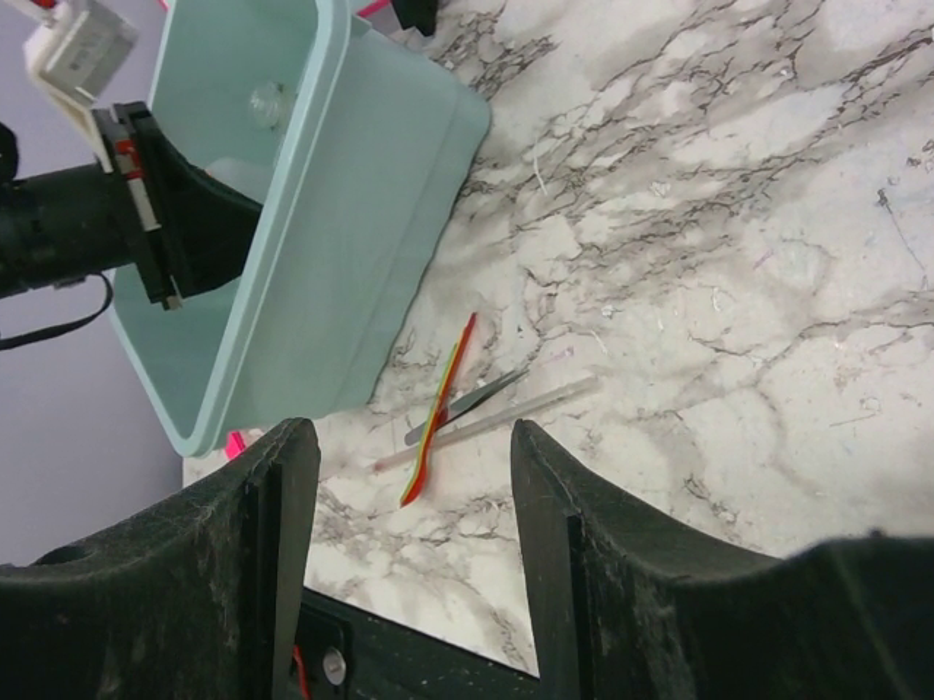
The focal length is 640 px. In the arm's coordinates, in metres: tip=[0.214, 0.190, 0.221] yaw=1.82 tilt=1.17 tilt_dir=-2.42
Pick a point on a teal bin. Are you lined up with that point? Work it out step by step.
Teal bin: at (269, 350)
Going straight down, the gripper lands at: (754, 420)
Error right in the picture ≈ -0.226 m
Error up in the picture ≈ 0.042 m
Picture right, in the arm's axes = (cos(yaw), sin(yaw)) = (cos(1.82), sin(1.82)) = (-0.247, 0.969)
Picture up, in the arm's axes = (-sin(yaw), cos(yaw)) = (-0.969, -0.247)
Move = error right × picture right + error up × picture up = -0.226 × (-0.247, 0.969) + 0.042 × (-0.969, -0.247) = (0.015, -0.229) m
New position = tip + move = (0.214, 0.190) + (0.015, -0.229) = (0.229, -0.039) m
Distance to move = √(0.015² + (-0.229)²) = 0.229 m
Lined up (within 0.02 m)? 0.229 ≥ 0.02, so no
